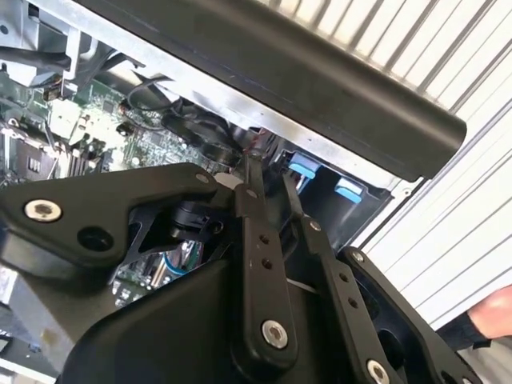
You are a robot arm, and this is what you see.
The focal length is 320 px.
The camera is 0.32 m above the table.
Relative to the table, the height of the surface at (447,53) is 0.00 m.
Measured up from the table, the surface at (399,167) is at 0.16 m.
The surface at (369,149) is 0.16 m above the table.
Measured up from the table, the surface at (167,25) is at 0.16 m.
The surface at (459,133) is 0.16 m above the table.
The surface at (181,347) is 0.28 m above the table.
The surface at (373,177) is 0.16 m above the table.
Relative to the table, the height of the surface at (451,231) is 0.00 m.
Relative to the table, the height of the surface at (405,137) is 0.16 m.
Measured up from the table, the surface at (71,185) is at 0.26 m.
